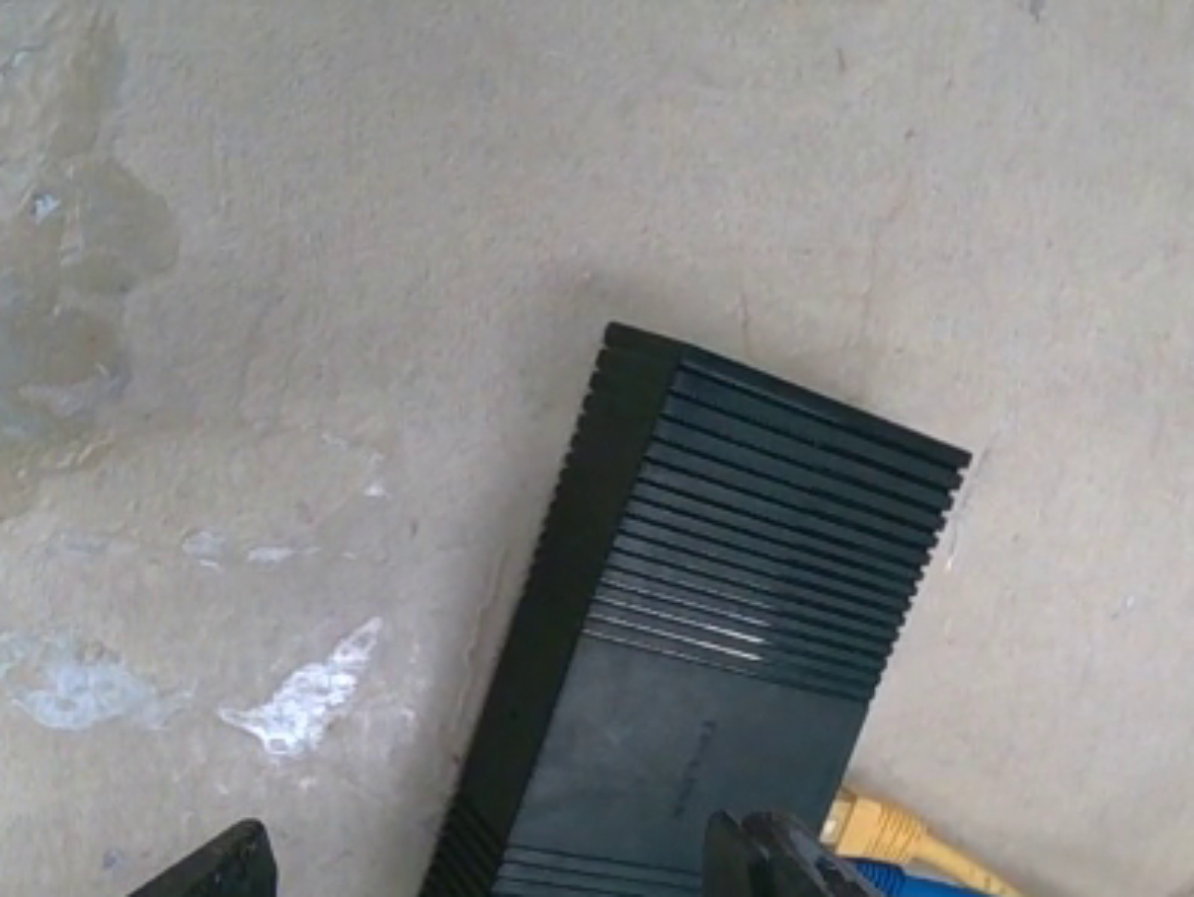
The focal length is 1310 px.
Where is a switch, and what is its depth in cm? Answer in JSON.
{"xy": [675, 716], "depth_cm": 22.9}
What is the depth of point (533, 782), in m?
0.22
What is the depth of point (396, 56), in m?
0.20
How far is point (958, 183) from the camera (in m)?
0.25
